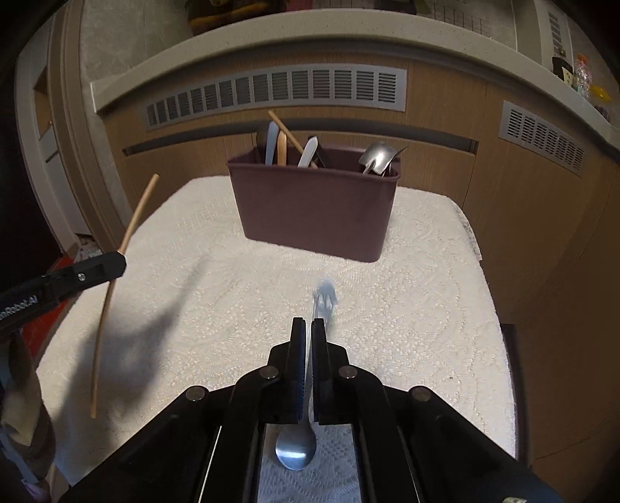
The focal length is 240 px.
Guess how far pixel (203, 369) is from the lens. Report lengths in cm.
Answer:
17.8
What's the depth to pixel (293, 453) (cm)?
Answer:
9.3
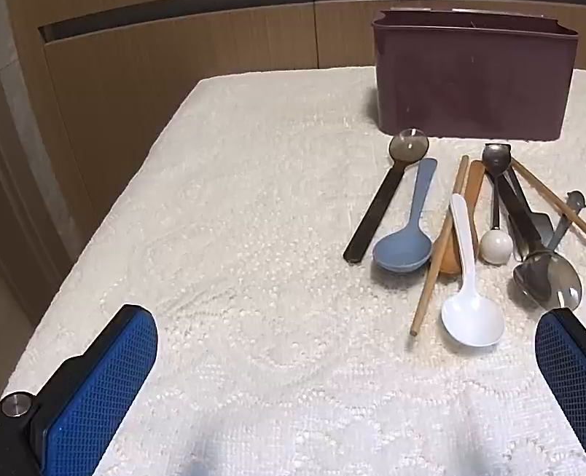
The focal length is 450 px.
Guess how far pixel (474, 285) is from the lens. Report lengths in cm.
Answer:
23.7
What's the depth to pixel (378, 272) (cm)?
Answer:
26.9
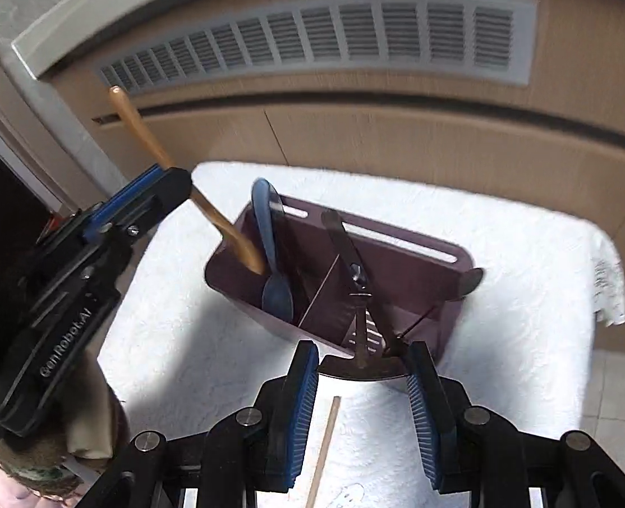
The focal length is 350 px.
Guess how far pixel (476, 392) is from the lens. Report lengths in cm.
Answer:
25.1
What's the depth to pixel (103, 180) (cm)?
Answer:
68.3
